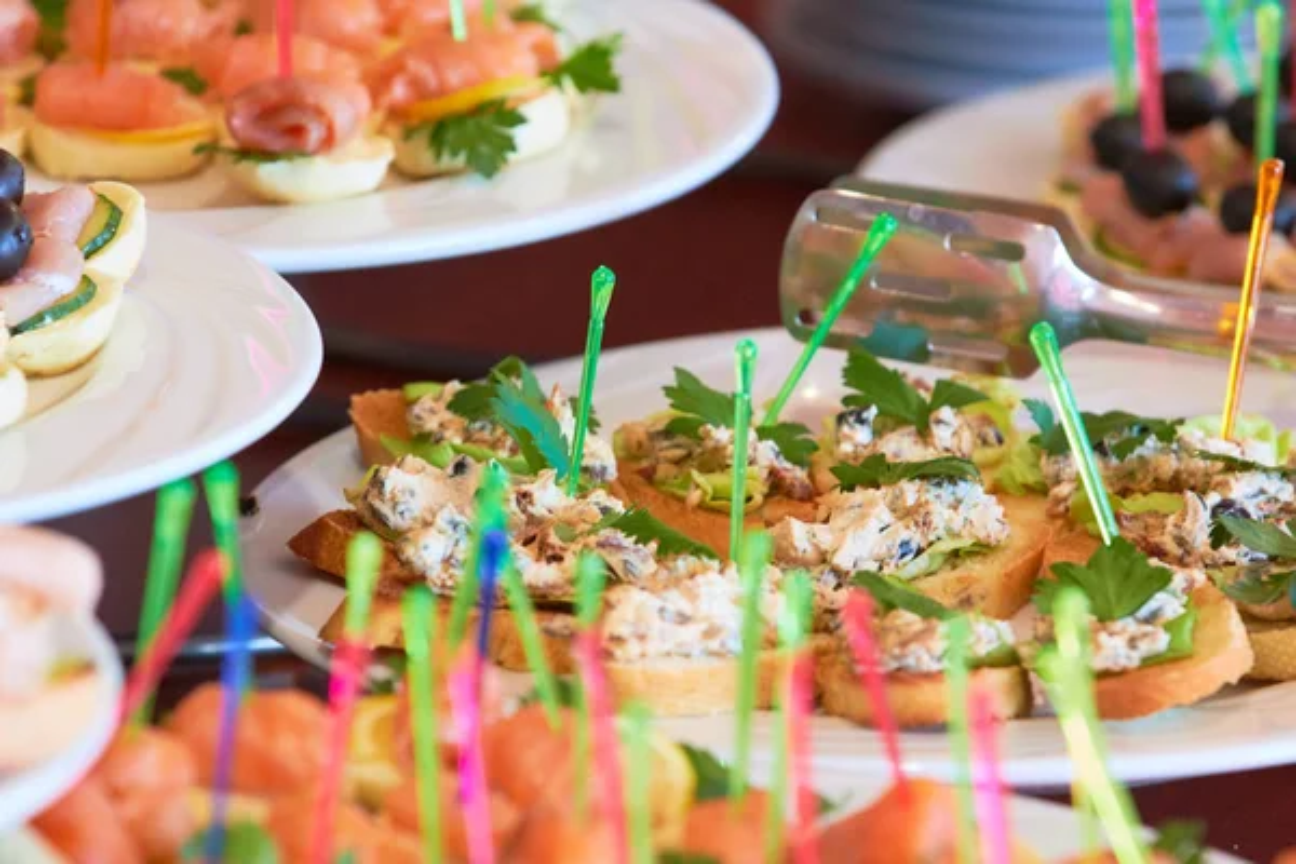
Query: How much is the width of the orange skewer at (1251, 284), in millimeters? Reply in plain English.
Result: The breadth of the orange skewer at (1251, 284) is about 4 millimetres.
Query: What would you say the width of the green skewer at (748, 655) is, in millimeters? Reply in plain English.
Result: The green skewer at (748, 655) is roughly 4 millimetres across.
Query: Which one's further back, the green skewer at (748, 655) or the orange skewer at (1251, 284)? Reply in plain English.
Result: In this photo, of the green skewer at (748, 655) and the orange skewer at (1251, 284), the more distant one is the orange skewer.
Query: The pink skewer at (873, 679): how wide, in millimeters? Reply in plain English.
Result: To fit around the pink skewer at (873, 679), the fingers should spread 4 millimetres.
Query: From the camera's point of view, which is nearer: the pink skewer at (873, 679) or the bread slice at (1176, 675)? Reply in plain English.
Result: Of the pink skewer at (873, 679) and the bread slice at (1176, 675), nearest the camera position is the pink skewer.
